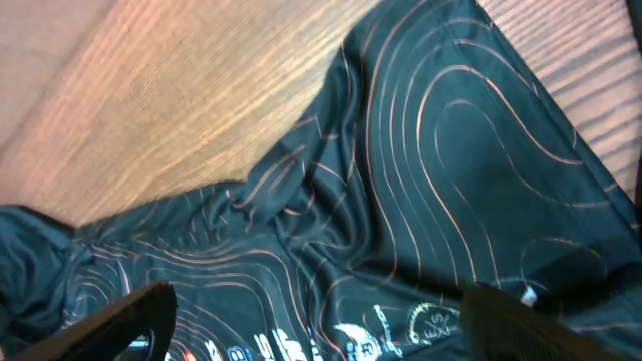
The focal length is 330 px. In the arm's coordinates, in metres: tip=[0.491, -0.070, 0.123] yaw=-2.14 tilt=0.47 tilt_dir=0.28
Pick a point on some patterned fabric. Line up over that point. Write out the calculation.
Patterned fabric: at (431, 189)
Going straight down, the gripper lands at: (389, 210)
Gap right in the picture: about 0.025 m
Gap up in the picture: about 0.016 m
Picture right, in the arm's axes = (cos(yaw), sin(yaw)) = (cos(-2.14), sin(-2.14)) = (-0.539, -0.842)
Picture up, in the arm's axes = (-sin(yaw), cos(yaw)) = (0.842, -0.539)
Move = gap right * picture right + gap up * picture up = 0.025 * (-0.539, -0.842) + 0.016 * (0.842, -0.539) = (0.000, -0.030) m
New position = tip + move = (0.491, -0.070) + (0.000, -0.030) = (0.491, -0.100) m
Length of the move = sqrt(0.000^2 + (-0.030)^2) = 0.030 m
Lined up to begin with (within 0.02 m)? 0.030 >= 0.02, so no
